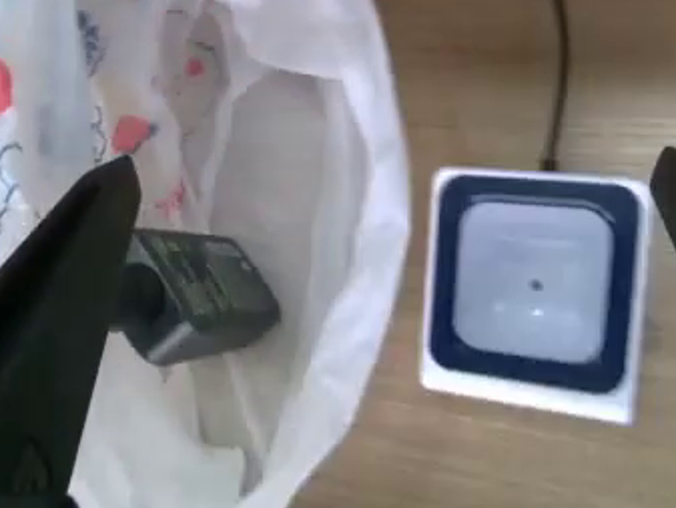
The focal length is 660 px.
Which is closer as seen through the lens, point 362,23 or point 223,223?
point 362,23

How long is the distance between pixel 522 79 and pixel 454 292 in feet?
0.430

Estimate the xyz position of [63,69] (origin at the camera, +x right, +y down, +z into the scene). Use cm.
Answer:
(-14.3, -9.6, 33.5)

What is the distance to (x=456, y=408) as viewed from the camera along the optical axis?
0.352 metres

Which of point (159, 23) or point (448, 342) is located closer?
point (448, 342)

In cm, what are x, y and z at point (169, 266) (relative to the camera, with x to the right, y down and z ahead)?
(-8.6, 0.6, 33.6)

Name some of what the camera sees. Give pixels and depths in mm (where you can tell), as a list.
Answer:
- scanner (534, 284): 278 mm
- bottle (193, 292): 336 mm
- bag (301, 89)

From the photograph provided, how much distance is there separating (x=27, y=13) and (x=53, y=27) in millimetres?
18

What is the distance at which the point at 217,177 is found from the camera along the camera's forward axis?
16.00 inches

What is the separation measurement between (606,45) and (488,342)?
16.9 centimetres

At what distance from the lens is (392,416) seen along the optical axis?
14.38 inches

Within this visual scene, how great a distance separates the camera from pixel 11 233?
0.305 metres

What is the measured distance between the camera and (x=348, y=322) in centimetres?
28.9

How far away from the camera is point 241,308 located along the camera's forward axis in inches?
14.19

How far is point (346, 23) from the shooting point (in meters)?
0.309

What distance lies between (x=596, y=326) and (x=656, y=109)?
122mm

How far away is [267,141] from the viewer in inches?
15.35
